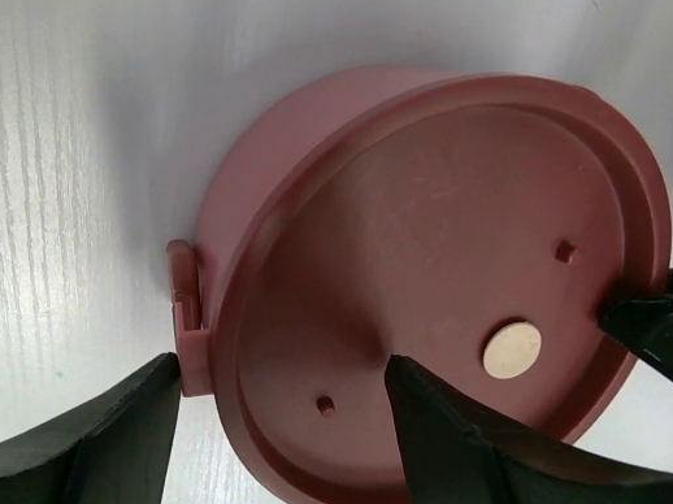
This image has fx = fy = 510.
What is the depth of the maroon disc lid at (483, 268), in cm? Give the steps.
Actual span ≈ 14.2 cm
Opposite edges: (218, 402), (661, 179)
Apparent span = √((661 − 218)² + (402 − 179)²) = 496 px
Distance from the camera = focal length × actual span / apparent span = 510 × 14.2 / 496 = 14.6 cm
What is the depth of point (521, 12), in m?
0.18
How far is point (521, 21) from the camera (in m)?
0.18
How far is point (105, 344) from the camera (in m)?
0.19
